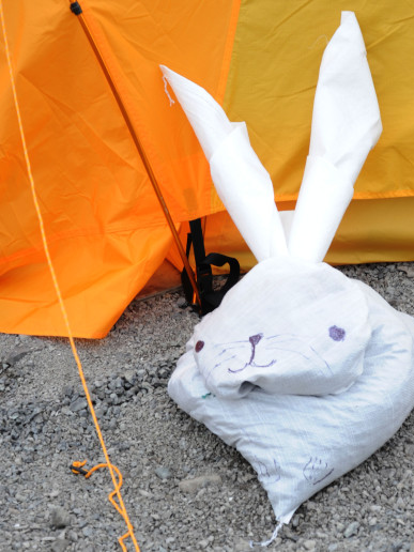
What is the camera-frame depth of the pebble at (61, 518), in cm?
282.6
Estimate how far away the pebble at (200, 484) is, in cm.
289.6
